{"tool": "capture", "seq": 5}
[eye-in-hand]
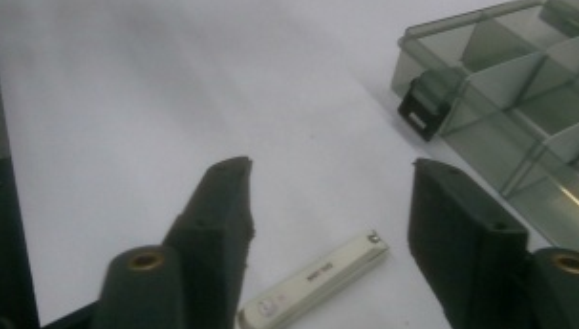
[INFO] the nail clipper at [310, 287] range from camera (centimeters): 16.4
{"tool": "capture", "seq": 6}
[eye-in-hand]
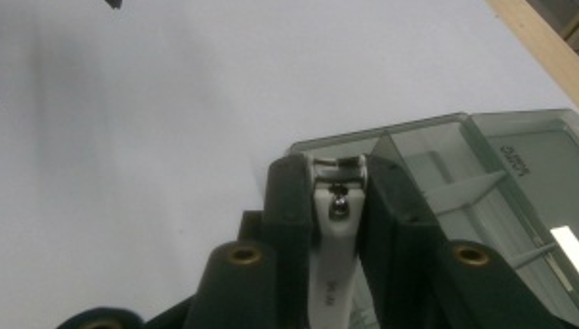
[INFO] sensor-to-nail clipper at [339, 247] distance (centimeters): 8.9
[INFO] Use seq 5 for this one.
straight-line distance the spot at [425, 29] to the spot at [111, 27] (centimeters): 20.4
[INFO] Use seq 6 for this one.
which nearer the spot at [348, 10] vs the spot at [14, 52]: spot at [14, 52]
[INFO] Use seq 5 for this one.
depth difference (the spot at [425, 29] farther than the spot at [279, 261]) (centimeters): 5.8
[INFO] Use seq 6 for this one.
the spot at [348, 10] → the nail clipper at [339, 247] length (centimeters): 33.5
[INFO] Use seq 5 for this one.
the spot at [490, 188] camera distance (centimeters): 21.5
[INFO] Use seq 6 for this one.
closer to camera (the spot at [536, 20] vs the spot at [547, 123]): spot at [547, 123]
